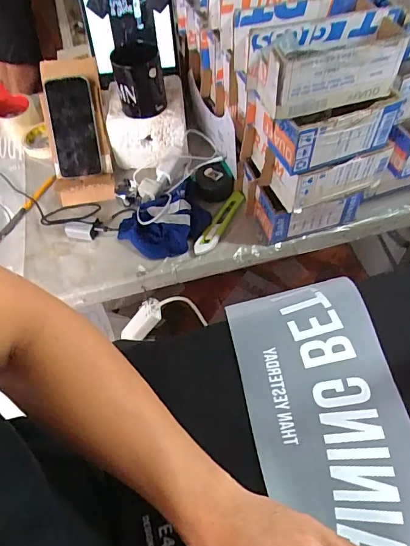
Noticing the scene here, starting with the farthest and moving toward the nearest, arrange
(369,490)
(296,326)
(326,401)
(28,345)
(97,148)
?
1. (97,148)
2. (296,326)
3. (326,401)
4. (369,490)
5. (28,345)

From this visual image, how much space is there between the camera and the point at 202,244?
2.250ft

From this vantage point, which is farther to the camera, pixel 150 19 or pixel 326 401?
pixel 150 19

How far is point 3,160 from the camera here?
0.89m

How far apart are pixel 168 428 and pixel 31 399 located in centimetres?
10.8

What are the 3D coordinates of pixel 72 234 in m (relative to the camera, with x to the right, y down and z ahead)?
(-0.235, -0.068, 0.731)

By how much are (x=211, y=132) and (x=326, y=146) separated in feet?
1.00

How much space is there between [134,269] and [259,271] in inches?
11.69

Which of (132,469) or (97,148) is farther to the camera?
(97,148)

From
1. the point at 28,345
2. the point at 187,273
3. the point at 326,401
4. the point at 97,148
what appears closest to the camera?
the point at 28,345

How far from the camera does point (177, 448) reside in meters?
0.33

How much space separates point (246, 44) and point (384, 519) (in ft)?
1.73

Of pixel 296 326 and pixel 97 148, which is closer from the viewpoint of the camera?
pixel 296 326

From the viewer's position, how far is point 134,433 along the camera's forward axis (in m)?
0.31

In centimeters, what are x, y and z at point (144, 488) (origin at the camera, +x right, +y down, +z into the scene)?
(-4.6, 16.4, 31.3)

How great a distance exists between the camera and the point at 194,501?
12.21 inches

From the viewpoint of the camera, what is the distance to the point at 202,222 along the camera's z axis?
71.1cm

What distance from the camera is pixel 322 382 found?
41.9 cm

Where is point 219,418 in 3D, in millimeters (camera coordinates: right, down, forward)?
(14, 140, 395)

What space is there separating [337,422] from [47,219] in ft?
1.96

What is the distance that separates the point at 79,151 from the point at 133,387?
0.59 metres

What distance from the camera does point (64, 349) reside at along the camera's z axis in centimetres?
30.4

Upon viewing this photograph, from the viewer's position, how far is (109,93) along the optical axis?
863mm
